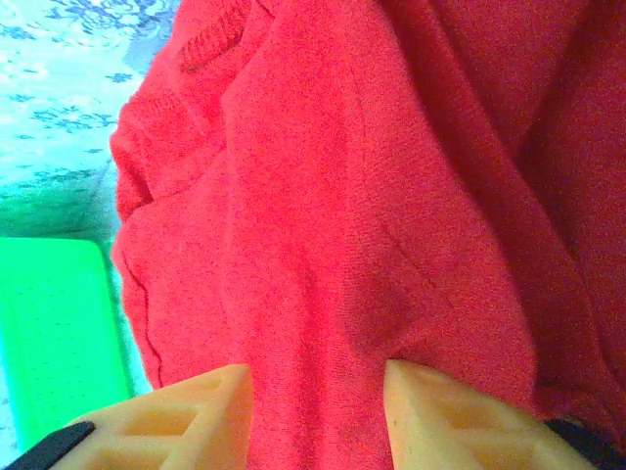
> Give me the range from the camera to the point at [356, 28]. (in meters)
0.083 m
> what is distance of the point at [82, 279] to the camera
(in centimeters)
40.1 cm
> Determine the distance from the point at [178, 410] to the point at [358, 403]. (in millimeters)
51 mm
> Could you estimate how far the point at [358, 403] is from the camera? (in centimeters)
10.4 cm
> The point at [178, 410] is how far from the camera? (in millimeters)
72 mm
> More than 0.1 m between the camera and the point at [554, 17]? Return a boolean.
false
